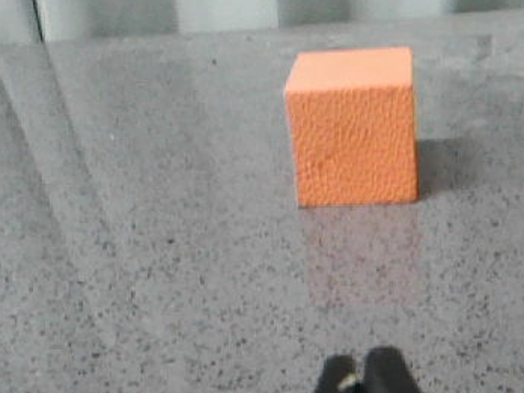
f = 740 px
the orange block real width	5.7 centimetres
